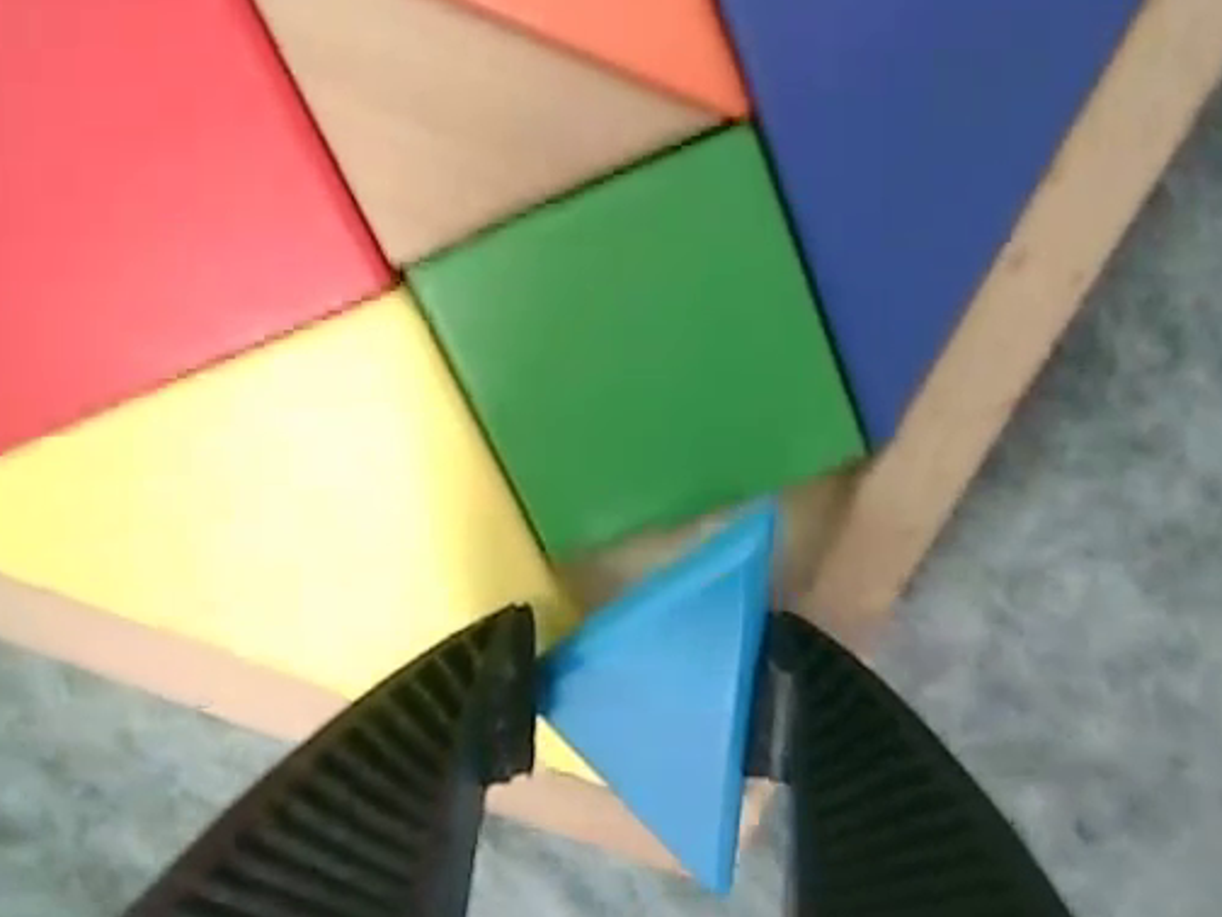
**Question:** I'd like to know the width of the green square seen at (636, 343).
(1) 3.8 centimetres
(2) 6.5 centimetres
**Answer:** 1

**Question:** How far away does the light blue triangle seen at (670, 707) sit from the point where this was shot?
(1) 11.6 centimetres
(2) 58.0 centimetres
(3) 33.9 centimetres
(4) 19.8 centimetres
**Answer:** 1

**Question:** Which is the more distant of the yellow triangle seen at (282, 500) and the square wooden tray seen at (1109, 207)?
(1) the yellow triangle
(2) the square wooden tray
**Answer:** 1

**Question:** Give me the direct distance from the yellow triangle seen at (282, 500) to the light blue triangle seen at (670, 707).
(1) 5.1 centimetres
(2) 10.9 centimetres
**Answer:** 1

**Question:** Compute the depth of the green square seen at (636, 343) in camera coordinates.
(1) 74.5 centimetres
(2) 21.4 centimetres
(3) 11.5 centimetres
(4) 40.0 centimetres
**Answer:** 3

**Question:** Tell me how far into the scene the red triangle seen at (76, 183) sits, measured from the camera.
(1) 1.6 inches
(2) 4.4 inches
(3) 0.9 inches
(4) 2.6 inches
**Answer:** 2

